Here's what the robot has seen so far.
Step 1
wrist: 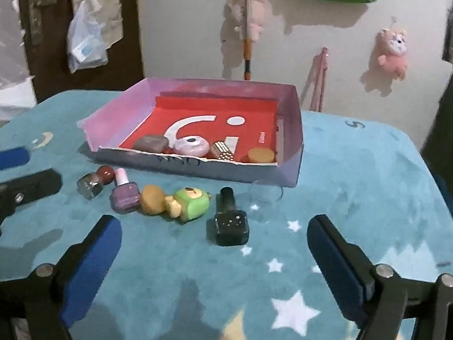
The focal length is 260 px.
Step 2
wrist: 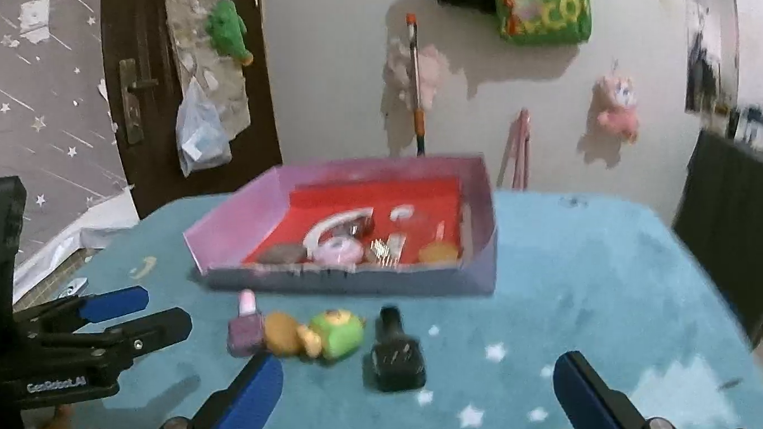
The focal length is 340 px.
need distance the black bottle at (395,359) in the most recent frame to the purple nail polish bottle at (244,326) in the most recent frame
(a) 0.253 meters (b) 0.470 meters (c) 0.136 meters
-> (c)
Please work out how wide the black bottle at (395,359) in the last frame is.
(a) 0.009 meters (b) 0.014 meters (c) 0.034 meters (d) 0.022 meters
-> (c)
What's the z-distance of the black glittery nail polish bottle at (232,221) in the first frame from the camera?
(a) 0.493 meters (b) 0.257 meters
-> (b)
